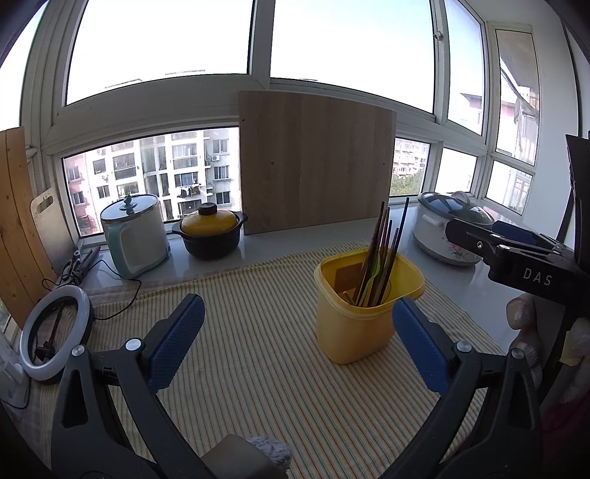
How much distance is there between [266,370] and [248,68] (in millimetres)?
697

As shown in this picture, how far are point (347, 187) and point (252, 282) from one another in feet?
1.48

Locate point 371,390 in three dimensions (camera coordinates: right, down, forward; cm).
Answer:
(10.8, 22.6, 25.5)

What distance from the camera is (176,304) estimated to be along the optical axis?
0.38m

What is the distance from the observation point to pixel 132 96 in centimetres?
39.6

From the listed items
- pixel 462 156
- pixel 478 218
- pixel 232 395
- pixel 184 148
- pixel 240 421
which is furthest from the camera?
pixel 462 156

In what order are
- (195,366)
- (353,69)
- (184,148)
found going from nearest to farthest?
(195,366) → (184,148) → (353,69)

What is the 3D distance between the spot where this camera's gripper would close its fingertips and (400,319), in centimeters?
6.2

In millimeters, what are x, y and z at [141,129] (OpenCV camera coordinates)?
(-415, -276, 459)

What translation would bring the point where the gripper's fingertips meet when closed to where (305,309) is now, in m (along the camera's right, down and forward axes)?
(0.018, 0.107, 0.275)

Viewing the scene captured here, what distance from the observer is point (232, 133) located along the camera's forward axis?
620 mm

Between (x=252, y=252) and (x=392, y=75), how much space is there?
34.86 inches

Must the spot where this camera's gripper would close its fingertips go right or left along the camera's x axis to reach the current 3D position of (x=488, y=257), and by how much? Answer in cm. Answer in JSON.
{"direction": "right", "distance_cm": 13.4}

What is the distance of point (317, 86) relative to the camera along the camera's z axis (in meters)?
0.62

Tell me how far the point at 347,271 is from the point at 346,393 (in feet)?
0.61

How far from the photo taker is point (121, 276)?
1.400 feet

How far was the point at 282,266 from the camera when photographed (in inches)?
20.38

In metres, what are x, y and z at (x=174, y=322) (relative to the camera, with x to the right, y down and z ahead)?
(-0.050, 0.037, 0.079)

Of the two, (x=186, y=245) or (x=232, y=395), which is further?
(x=186, y=245)

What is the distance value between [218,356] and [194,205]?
508 mm

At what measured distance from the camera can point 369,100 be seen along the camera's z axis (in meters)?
0.71

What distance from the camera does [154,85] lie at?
411 millimetres

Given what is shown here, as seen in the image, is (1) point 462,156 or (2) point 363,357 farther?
(1) point 462,156

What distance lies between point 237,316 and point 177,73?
2.052 ft

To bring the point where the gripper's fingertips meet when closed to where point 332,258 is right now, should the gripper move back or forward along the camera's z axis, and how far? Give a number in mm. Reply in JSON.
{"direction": "forward", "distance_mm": 186}

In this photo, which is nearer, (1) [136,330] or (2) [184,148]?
(1) [136,330]

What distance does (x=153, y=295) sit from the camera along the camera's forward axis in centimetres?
39.3
